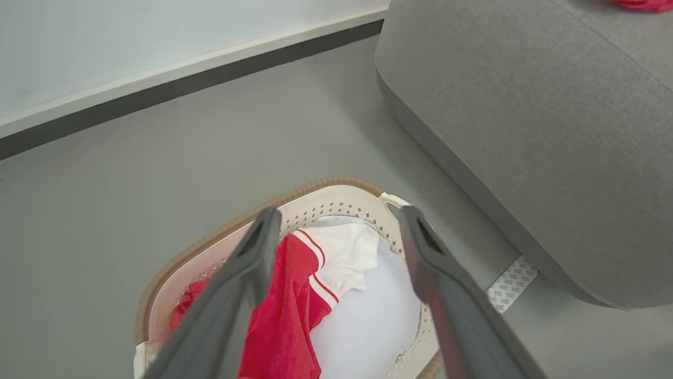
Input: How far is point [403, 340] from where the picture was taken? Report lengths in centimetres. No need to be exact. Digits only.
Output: 35
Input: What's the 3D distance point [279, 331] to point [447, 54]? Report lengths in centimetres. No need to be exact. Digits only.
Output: 40
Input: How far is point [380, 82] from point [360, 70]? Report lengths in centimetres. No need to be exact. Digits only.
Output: 18
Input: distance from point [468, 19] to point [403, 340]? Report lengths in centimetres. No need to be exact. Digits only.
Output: 40
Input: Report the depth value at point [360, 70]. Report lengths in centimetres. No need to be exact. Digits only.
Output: 70
